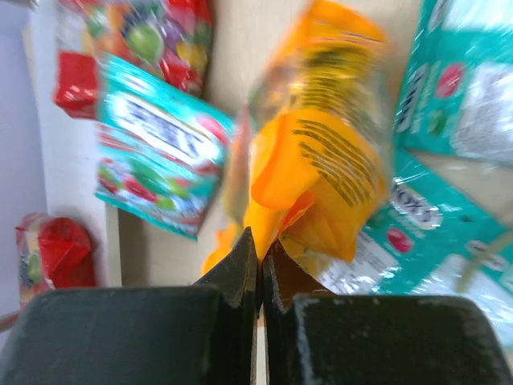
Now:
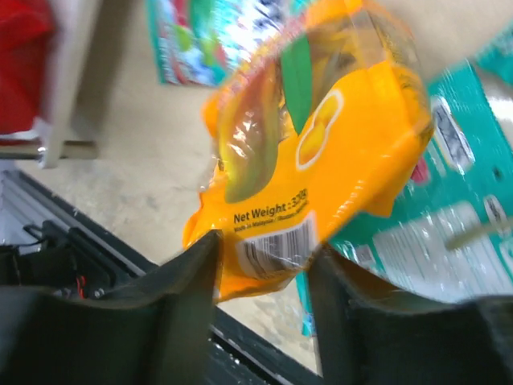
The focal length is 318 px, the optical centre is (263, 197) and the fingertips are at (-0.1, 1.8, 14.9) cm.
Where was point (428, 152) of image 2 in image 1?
[402, 226]
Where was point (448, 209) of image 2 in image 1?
[441, 264]
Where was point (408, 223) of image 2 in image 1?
[417, 290]
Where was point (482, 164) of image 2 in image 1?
[451, 217]
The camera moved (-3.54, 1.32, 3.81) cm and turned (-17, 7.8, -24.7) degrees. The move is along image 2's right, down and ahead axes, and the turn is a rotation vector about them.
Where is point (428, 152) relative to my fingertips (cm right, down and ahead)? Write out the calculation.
Same point in image 1: (402, 226)
Lens distortion: small
Without the rotation = (402, 226) rotated by (17, -7.8, 24.7) degrees = (350, 179)
Shift in x = 350 - 428 = -78 px
Pixels from centre = 350 - 263 = 87 px
Depth = (focal length * move right - pixels from centre * move ahead) / shift = (318 * (-3.54) - 87 * 3.81) / (-78) = (-1125.72 - 331.47) / (-78) = -1457.19 / (-78) = 18.7 cm
Right of the camera = (x - centre x) * depth / focal length = (428 - 263) * 18.7 / 318 = 9.7 cm
Down from the camera = (y - centre y) * depth / focal length = (152 - 197) * 18.7 / 318 = -2.6 cm
Offset = (right, down, depth) - fingertips = (9.7, -2.6, 18.7) - (-0.1, 1.8, 14.9) = (9.8, -4.4, 3.8) cm
Between the fingers? no
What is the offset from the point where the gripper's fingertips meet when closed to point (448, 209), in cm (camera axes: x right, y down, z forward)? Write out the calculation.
Same point in image 1: (441, 264)
Lens distortion: small
Without the rotation = (441, 264) rotated by (17, -7.8, 24.7) degrees = (362, 223)
Shift in x = 362 - 448 = -86 px
Pixels from centre = 362 - 263 = 99 px
Depth = (focal length * move right - pixels from centre * move ahead) / shift = (318 * (-3.54) - 99 * 3.81) / (-86) = (-1125.72 - 377.19) / (-86) = -1502.91 / (-86) = 17.5 cm
Right of the camera ~ 10.3 cm
Down from the camera ~ 0.6 cm
Offset = (right, down, depth) - fingertips = (10.3, 0.6, 17.5) - (-0.1, 1.8, 14.9) = (10.4, -1.2, 2.6) cm
Between the fingers? no
